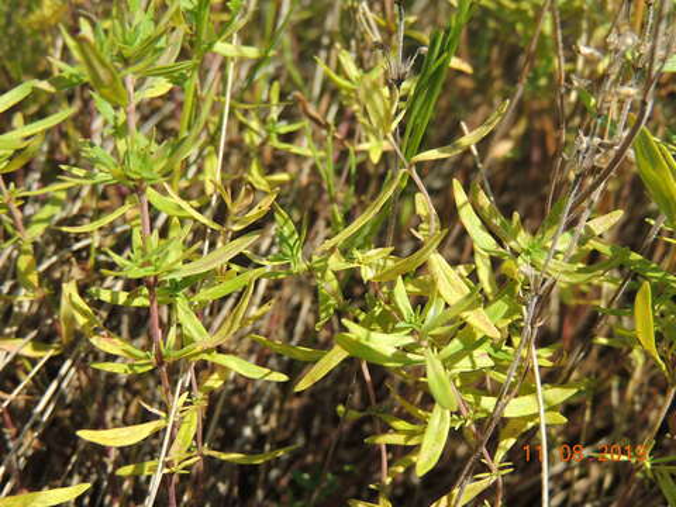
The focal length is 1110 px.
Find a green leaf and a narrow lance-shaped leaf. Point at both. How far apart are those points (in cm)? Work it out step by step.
Green leaf: pixel (524, 400), depth ≈ 26.8 cm
Narrow lance-shaped leaf: pixel (214, 257), depth ≈ 25.5 cm
Difference across the image ≈ 8.1 cm
Depth difference = 26.8 - 25.5 = 1.3 cm
Total distance = √(difference across the image² + depth difference²) = √(8.1² + 1.3²) = 8.2 cm
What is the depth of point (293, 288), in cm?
40.0
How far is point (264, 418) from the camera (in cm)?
38.0
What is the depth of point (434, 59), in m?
0.260
